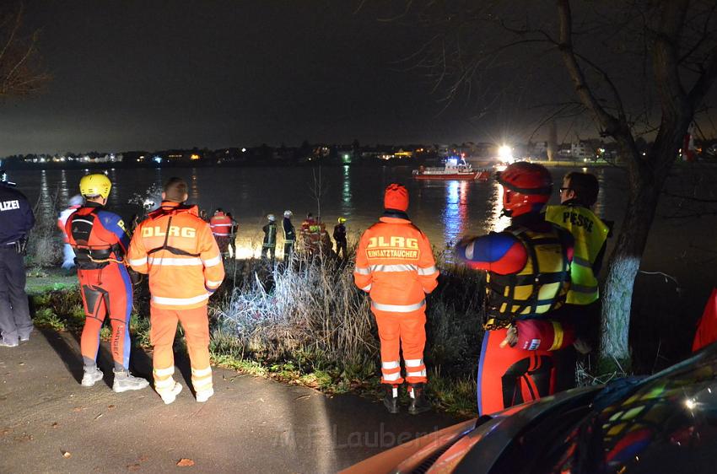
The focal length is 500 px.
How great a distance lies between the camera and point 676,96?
4.77 m

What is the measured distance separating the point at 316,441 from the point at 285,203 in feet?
123

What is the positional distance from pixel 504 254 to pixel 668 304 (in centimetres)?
972

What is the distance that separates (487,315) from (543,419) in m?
1.10

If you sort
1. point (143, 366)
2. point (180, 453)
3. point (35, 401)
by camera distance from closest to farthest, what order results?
point (180, 453) → point (35, 401) → point (143, 366)

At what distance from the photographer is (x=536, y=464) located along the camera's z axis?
1.65 meters

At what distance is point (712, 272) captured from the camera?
13.4 m

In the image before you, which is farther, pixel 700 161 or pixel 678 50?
pixel 700 161

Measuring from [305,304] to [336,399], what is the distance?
175cm

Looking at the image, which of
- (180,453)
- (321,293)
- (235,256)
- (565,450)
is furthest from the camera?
(235,256)

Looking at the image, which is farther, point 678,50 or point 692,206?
point 692,206

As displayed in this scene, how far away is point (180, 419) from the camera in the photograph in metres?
3.97

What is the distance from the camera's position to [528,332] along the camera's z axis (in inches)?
111

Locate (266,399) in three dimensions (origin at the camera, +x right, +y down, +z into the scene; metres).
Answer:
(-0.80, 1.40, 4.35)

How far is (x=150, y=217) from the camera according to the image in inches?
157

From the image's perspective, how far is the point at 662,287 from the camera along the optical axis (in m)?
11.8

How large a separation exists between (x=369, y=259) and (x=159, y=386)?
2040 mm

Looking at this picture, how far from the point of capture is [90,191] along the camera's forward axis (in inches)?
174

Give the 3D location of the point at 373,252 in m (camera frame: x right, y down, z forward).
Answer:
(0.12, 0.12, 4.02)

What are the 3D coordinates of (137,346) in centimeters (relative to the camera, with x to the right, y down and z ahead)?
(-249, 123, 570)

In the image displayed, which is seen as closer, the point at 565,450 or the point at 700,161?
the point at 565,450

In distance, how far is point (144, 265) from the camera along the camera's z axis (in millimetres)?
4062

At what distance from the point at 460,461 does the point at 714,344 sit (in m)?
1.13
